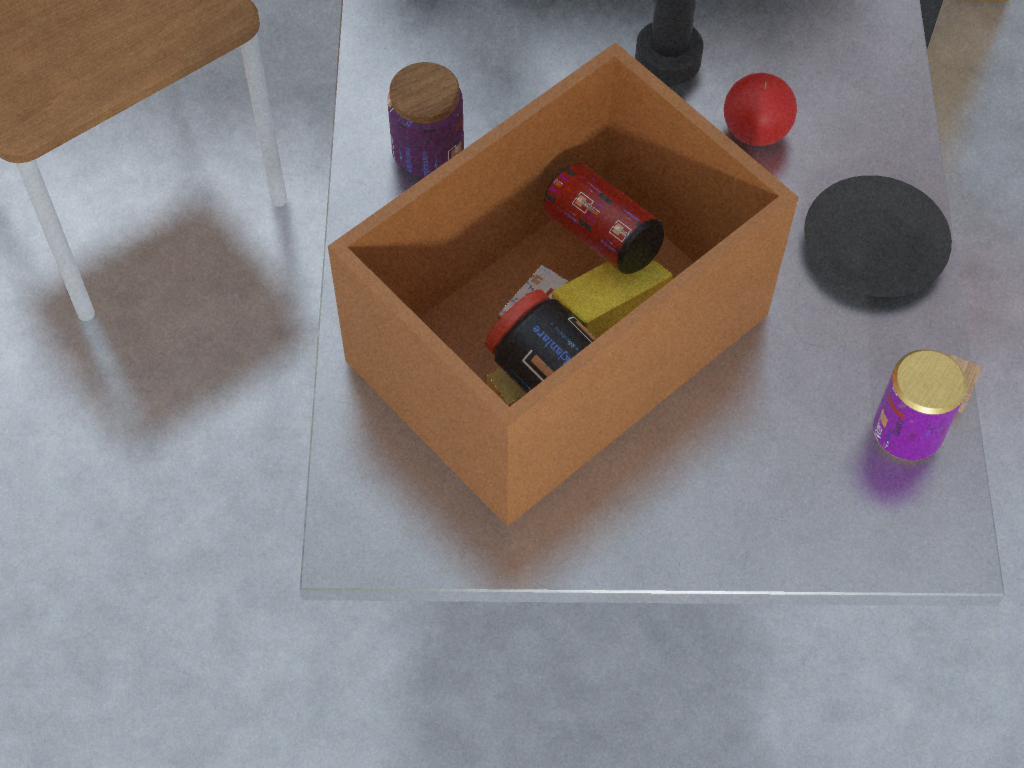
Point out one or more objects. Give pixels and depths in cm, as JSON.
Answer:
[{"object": "plate", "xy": [878, 236], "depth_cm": 192.0}, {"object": "jar", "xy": [425, 117], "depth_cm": 186.4}]

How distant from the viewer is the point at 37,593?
8.520 ft

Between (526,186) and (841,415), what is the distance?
1.349 ft

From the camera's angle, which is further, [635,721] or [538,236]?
[635,721]

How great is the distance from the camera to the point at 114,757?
2.474 m

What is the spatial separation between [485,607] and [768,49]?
0.973 m

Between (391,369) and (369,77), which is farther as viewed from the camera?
(369,77)

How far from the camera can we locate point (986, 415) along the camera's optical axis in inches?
108.52

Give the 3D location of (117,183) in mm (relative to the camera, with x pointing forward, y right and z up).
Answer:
(2967, -679, 345)

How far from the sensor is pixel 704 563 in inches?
68.13

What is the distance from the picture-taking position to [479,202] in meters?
1.778

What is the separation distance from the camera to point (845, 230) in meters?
1.924

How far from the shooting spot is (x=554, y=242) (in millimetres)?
1915

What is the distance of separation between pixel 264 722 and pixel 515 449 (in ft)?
3.452

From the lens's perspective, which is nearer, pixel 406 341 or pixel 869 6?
pixel 406 341

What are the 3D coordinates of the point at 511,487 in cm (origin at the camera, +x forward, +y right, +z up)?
(167.7, 0.0, -10.1)

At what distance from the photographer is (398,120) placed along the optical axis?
1883 millimetres

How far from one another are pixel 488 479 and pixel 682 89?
591 mm
